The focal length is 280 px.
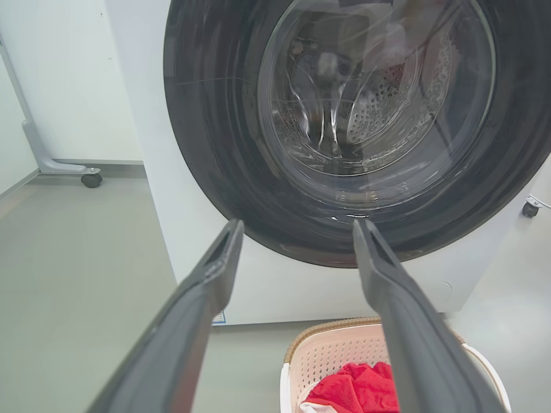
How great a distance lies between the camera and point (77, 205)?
96.1 centimetres

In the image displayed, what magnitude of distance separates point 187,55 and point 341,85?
195mm

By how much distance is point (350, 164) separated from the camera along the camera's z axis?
42.3 centimetres

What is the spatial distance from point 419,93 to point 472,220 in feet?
0.649

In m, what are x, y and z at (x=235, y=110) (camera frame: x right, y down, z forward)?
(-0.046, -0.111, 0.324)

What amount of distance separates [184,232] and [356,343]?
33.4cm

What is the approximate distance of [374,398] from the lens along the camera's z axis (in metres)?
0.406

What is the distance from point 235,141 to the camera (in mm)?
343

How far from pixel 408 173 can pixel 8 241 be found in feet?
3.454

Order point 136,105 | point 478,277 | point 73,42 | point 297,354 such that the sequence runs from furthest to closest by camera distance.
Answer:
point 73,42
point 478,277
point 297,354
point 136,105

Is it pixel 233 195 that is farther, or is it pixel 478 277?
pixel 478 277

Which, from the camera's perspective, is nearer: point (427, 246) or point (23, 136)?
point (427, 246)

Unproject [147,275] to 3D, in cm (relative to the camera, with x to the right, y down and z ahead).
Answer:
(-31.7, 17.2, 71.9)

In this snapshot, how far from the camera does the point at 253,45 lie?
0.945 feet

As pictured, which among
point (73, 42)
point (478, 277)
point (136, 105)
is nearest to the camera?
point (136, 105)

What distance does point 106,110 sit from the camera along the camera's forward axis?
97.2 centimetres

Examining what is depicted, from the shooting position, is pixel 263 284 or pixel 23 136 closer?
pixel 263 284

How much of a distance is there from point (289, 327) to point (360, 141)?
0.409 m

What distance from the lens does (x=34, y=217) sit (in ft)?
2.975

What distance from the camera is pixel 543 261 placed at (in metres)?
0.757

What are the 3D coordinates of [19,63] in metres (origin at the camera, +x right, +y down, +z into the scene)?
(-0.805, -0.451, 0.878)

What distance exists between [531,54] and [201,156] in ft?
1.296

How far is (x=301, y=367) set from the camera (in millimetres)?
440
